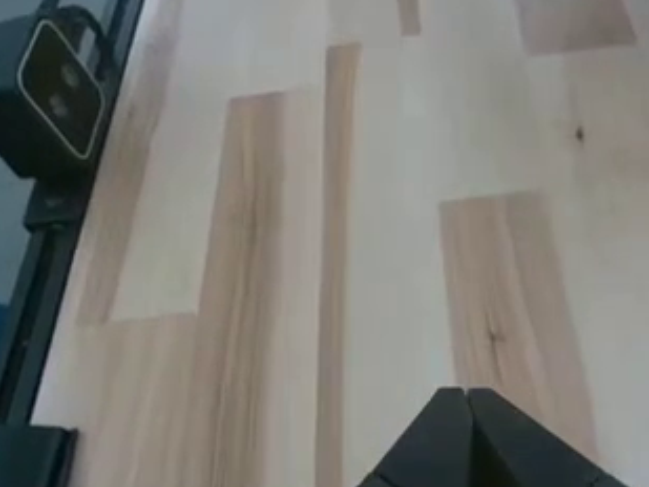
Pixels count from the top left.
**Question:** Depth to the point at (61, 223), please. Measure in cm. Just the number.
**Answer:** 28.5

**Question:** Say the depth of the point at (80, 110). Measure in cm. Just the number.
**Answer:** 29.4

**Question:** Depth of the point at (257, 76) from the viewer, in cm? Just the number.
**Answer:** 31.9

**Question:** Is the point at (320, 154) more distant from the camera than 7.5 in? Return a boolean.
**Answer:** true

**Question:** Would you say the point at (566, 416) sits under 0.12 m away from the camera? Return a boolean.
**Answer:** false

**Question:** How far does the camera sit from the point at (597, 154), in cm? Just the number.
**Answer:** 24.8

